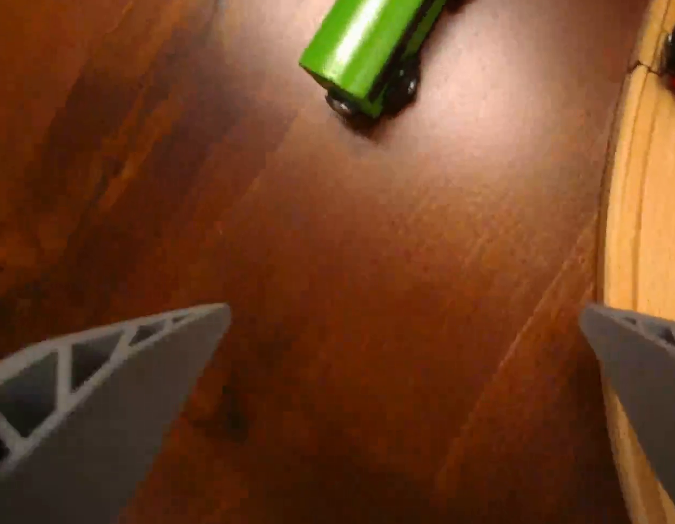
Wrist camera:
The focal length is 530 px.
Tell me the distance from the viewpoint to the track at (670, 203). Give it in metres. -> 0.143 m
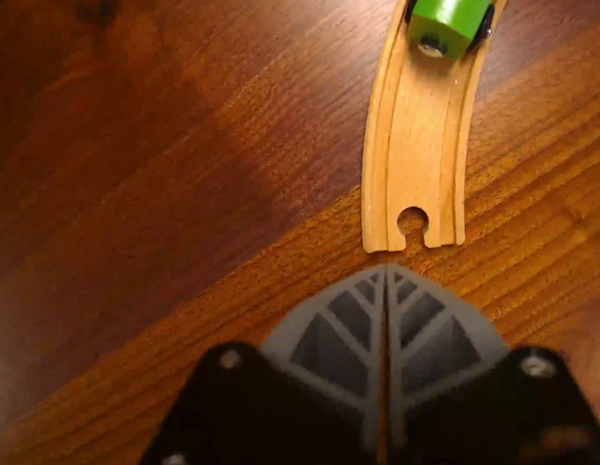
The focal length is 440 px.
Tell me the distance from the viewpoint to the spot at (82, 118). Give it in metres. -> 0.195 m
